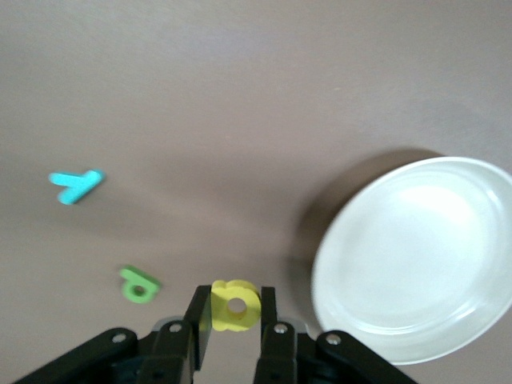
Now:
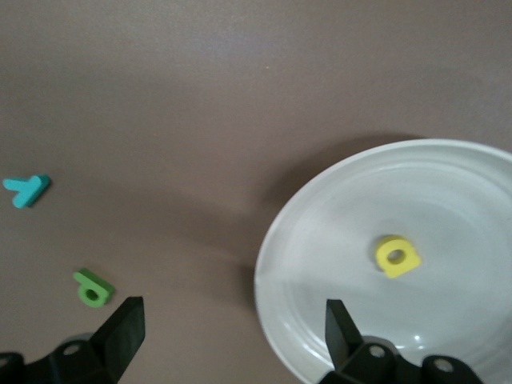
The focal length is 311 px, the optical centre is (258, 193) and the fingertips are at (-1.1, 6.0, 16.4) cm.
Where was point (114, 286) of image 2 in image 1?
[163, 282]
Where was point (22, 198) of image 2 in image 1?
[70, 194]
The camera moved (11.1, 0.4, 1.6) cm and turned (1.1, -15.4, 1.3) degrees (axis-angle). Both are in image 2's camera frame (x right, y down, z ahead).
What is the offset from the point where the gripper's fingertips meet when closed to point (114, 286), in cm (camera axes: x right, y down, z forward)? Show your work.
In image 1: (163, 282)
Lens distortion: small
With the camera's turn undone = (163, 282) rotated by (-1.1, 15.4, -1.3) degrees = (251, 286)
Parallax in x = 251 - 114 = 137 px
Pixels from centre = 251 - 258 = -7 px
Depth = (focal length × move right - pixels from centre × move ahead) / parallax = (311 × 11.1 - (-7) × 1.6) / 137 = (3452.1 - (-11.2)) / 137 = 3463.3 / 137 = 25.3 cm
Right of the camera ≈ -11.8 cm
Down from the camera ≈ 7.7 cm
From the fingertips = (right, down, depth) - fingertips = (-11.8, 7.7, 25.3) - (-1.1, 6.0, 16.4) = (-10.7, 1.7, 8.9) cm
Between the fingers? no
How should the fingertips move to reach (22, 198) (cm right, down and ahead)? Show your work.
In image 1: (70, 194)
Lens distortion: small
With the camera's turn undone = (70, 194) rotated by (-1.1, 15.4, -1.3) degrees = (170, 202)
Parallax in x = 170 - 22 = 148 px
Pixels from centre = 170 - 258 = -88 px
Depth = (focal length × move right - pixels from centre × move ahead) / parallax = (311 × 11.1 - (-88) × 1.6) / 148 = (3452.1 - (-140.8)) / 148 = 3592.9 / 148 = 24.3 cm
Right of the camera ≈ -18.7 cm
Down from the camera ≈ 0.4 cm
From the fingertips = (right, down, depth) - fingertips = (-18.7, 0.4, 24.3) - (-1.1, 6.0, 16.4) = (-17.6, -5.6, 7.9) cm
Between the fingers? no
